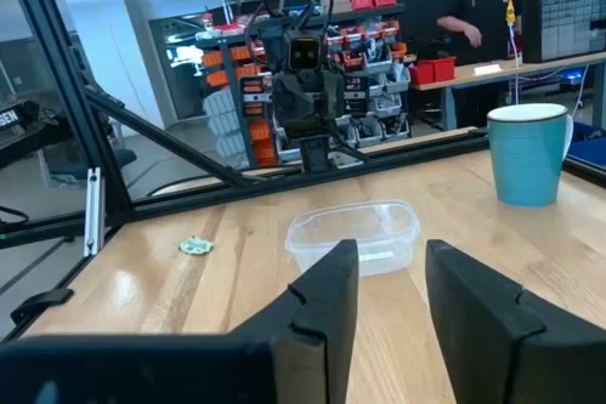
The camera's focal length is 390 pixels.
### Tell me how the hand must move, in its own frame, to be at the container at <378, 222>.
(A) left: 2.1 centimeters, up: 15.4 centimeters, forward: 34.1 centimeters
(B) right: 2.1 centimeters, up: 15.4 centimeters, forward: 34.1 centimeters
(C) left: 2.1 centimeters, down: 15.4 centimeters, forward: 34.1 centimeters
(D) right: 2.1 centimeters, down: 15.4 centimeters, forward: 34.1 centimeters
(D) right: 2.1 centimeters, down: 15.4 centimeters, forward: 34.1 centimeters

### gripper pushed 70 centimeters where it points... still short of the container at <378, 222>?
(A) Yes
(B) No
(B) No

